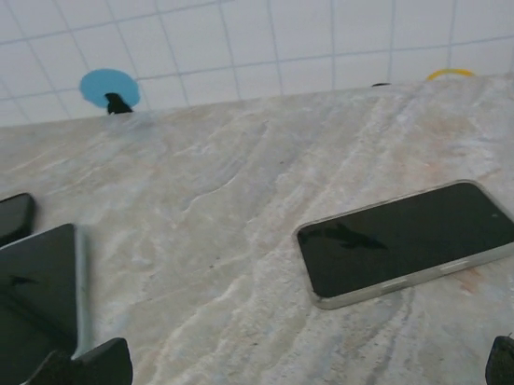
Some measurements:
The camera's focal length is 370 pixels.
how much further does the gripper need to advance to be level with the black phone case at (17,209)
I need it in centimetres. Just the number. 24.9
How much lateral travel brings the tool tip in line with the black phone case at (17,209)? I need it in centimetres. Just the number. Positive means right. -28.3
